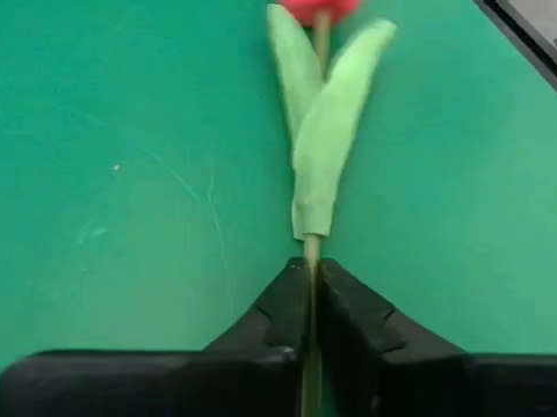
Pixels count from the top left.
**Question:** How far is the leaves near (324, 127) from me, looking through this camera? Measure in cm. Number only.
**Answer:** 11.6

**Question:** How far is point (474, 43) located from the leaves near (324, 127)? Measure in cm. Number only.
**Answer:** 8.9

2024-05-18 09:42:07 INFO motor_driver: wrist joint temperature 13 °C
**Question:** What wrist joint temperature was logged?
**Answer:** The logged wrist joint temperature was 13 °C.

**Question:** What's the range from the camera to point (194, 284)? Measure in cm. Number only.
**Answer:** 10.3

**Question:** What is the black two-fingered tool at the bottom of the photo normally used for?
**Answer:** It is a gripper, normally used for grasping and holding objects.

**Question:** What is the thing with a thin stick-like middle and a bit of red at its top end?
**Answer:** It looks like an artificial flower, with only part of its red bloom in view.

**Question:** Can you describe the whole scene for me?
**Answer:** A black gripper at the bottom of the view is lined up with the thin stem of an artificial flower. The flower has pale green leaves and a red part at the top edge of the photo, and it is seen against a green surface with a few light scratches and specks.

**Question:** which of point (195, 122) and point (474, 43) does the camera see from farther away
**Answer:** point (474, 43)

